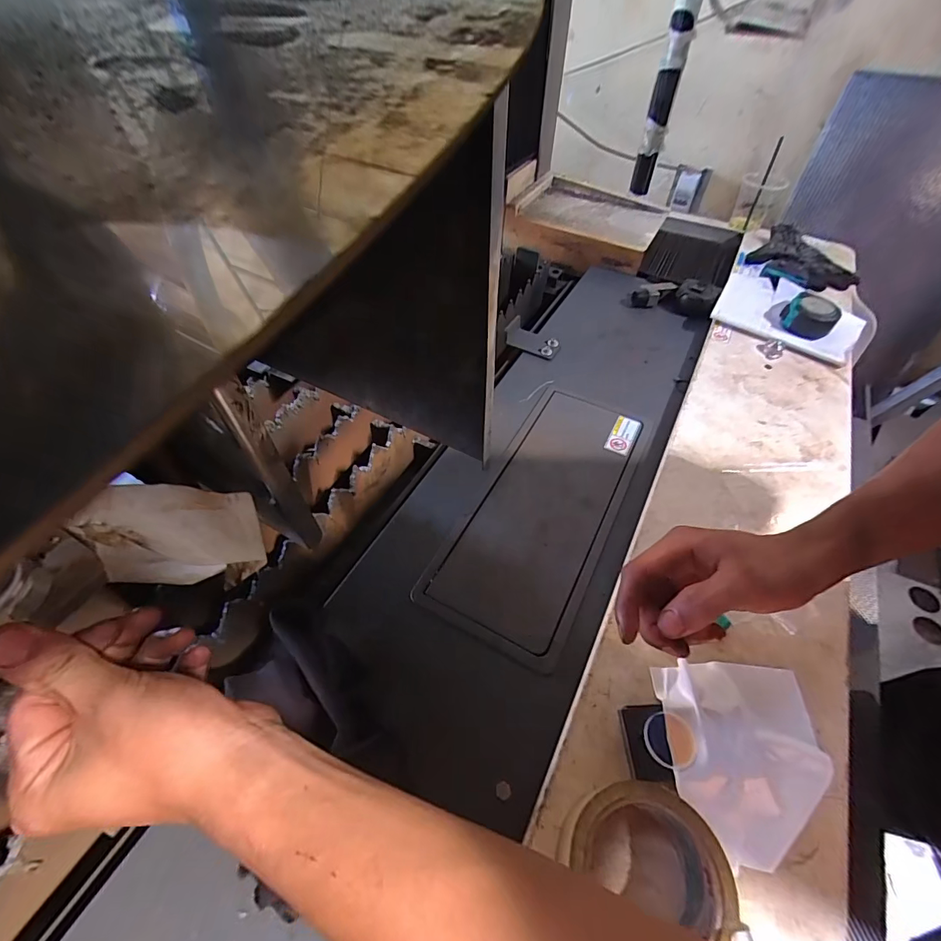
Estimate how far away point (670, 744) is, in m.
0.334
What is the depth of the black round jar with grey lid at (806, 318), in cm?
69.6
